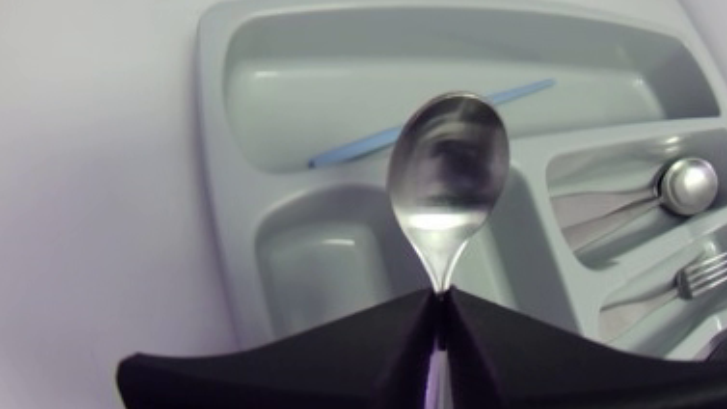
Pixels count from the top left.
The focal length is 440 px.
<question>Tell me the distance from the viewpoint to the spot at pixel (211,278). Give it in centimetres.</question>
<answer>16.1 cm</answer>
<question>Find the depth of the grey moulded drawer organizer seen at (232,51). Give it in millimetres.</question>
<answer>170 mm</answer>
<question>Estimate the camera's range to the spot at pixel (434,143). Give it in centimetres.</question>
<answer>10.6 cm</answer>
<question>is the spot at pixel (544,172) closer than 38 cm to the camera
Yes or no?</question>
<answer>yes</answer>
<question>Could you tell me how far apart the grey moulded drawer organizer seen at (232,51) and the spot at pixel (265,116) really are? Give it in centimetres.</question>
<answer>3.3 cm</answer>
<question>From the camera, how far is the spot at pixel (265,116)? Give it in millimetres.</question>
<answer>189 mm</answer>
